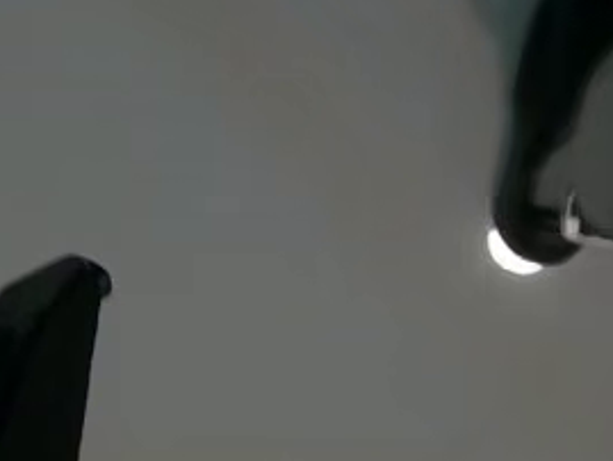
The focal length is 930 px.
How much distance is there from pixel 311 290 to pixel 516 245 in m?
0.145

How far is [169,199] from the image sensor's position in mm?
647

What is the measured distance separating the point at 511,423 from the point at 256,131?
0.918 ft

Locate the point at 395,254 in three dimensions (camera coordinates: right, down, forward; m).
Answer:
(0.061, 0.016, 0.648)

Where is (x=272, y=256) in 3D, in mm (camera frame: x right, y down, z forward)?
(-24, 17, 653)

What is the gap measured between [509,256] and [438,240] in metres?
0.048

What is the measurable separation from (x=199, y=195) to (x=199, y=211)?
12 millimetres

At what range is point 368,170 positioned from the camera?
62.9 cm

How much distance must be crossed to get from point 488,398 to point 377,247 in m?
0.139

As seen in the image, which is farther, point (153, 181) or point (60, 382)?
point (153, 181)

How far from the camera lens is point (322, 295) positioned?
660 millimetres

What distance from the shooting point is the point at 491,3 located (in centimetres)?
58.1

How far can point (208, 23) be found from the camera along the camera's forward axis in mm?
603

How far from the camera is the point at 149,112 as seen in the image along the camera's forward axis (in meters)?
0.629

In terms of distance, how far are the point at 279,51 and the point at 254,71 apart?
0.072ft

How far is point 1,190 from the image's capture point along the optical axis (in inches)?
25.97

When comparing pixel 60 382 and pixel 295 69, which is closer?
pixel 60 382

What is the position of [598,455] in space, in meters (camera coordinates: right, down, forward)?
(0.210, 0.161, 0.690)

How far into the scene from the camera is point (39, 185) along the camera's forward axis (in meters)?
0.655

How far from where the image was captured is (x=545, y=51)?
0.577 metres
